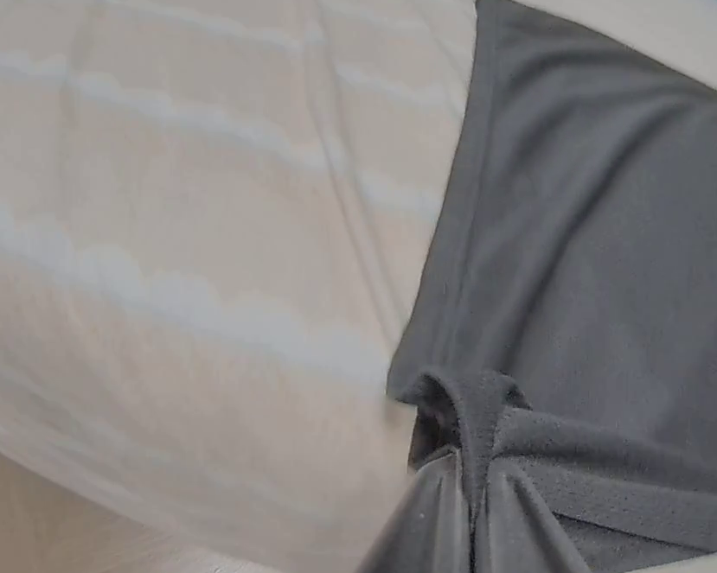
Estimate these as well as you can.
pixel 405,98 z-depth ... 21.5 cm.
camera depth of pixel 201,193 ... 16.2 cm.
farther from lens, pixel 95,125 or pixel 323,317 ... Pixel 95,125.
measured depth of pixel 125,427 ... 16.3 cm.
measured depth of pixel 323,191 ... 17.1 cm.
